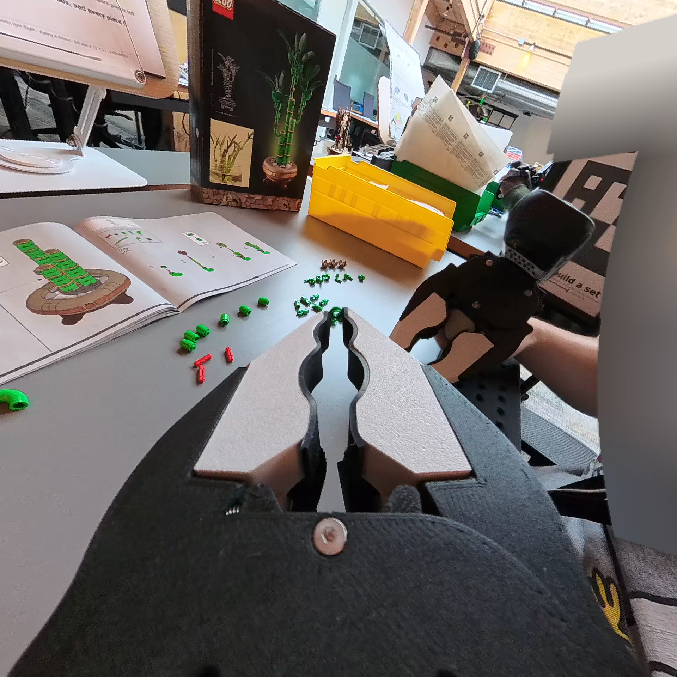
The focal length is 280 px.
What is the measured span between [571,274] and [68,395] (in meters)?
0.74

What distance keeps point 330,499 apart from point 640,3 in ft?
23.14

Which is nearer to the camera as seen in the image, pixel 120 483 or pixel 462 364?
pixel 120 483

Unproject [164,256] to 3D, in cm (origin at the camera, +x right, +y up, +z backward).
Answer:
(-19.8, 9.4, -32.4)

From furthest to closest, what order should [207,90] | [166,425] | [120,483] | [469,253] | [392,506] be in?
[469,253] > [207,90] > [166,425] > [120,483] > [392,506]

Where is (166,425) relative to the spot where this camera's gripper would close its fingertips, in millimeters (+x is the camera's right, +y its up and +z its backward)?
(-117, -74, -42)

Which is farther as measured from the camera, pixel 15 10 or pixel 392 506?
pixel 15 10

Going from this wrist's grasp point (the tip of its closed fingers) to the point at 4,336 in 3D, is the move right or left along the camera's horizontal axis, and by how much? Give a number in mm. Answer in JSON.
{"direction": "left", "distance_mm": 238}

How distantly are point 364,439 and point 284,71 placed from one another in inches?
21.46

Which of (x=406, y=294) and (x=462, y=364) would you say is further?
(x=406, y=294)

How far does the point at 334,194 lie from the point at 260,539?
584mm

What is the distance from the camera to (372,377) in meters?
0.09

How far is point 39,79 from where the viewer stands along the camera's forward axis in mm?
1396

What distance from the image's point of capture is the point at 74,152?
0.44m

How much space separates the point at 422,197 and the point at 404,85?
97.2 centimetres

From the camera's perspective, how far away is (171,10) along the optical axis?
135.2 cm

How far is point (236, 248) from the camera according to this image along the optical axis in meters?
0.40

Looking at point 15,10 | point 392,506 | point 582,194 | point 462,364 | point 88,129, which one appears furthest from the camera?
point 582,194

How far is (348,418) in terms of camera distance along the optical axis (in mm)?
251

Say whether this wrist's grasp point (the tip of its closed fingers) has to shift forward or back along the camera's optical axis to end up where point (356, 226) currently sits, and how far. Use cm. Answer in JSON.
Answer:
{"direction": "forward", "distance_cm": 41.3}

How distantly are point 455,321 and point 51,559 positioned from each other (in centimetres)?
30.5

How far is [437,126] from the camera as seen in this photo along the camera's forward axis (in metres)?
0.72

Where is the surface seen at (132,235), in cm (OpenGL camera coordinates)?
(-23.9, 12.0, -33.0)

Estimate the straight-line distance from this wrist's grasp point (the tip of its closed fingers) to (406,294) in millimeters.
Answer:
334

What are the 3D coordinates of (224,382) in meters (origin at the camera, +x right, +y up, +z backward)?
(-0.036, -0.014, -0.090)

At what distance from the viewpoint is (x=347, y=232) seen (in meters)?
0.58

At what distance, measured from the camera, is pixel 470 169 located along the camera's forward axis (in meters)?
0.73
